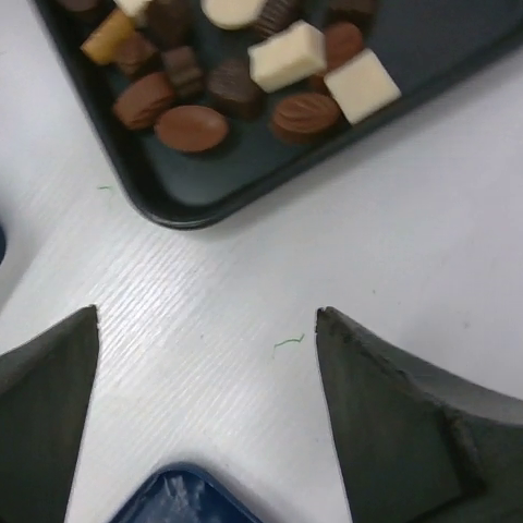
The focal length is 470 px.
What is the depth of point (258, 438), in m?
0.239
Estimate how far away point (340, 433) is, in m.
0.122
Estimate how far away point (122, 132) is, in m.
0.262
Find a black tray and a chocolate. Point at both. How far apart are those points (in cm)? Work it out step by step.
Black tray: pixel (436, 38), depth ≈ 23.6 cm
Chocolate: pixel (147, 97), depth ≈ 24.9 cm
Offset in the image plane ≈ 14.9 cm
Depth offset = 24.9 - 23.6 = 1.3 cm
Distance = √(offset in the image plane² + depth offset²) = √(14.9² + 1.3²) = 15.0 cm
